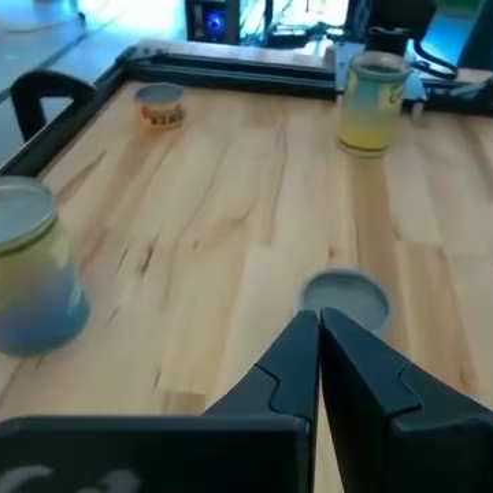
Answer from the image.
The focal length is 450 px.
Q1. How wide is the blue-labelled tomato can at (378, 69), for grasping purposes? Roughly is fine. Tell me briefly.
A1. The span of the blue-labelled tomato can at (378, 69) from edge to edge is 6 cm.

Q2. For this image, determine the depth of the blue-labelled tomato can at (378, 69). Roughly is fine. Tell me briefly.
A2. Measured from the camera, the blue-labelled tomato can at (378, 69) is 47 cm away.

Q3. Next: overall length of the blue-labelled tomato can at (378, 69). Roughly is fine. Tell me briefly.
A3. Measured along its longest side, the blue-labelled tomato can at (378, 69) is about 11 cm.

